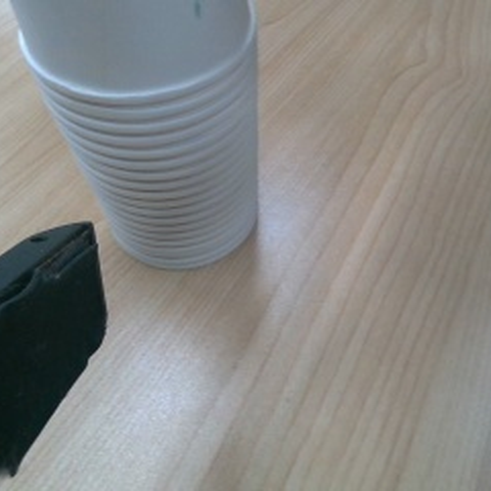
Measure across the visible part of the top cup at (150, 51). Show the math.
Real size ≈ 5.9 cm
Opposite edges: (27, 51), (242, 51)
Size in the image = 242 − 27 = 215 px
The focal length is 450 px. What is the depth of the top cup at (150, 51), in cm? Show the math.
Distance from the camera = focal length × real size / size in the image = 450 × 5.9 / 215 = 12.3 cm
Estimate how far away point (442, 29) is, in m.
0.314
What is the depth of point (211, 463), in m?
0.162
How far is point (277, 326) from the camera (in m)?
0.191
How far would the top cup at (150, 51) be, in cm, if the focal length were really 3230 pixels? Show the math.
Distance from the camera = focal length × real size / size in the image = 3230 × 5.9 / 215 = 88.6 cm
